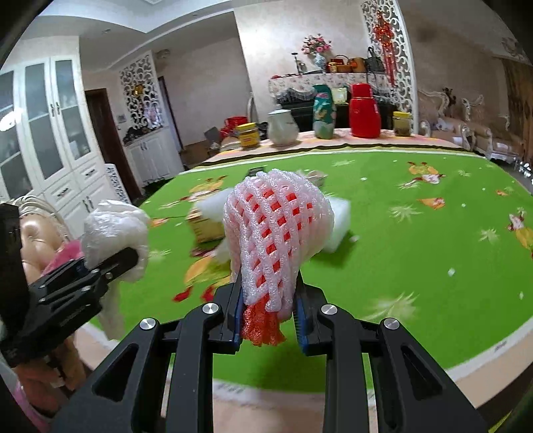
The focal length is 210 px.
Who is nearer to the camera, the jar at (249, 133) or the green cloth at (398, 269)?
green cloth
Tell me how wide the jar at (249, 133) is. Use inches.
3.5
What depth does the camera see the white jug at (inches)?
28.9
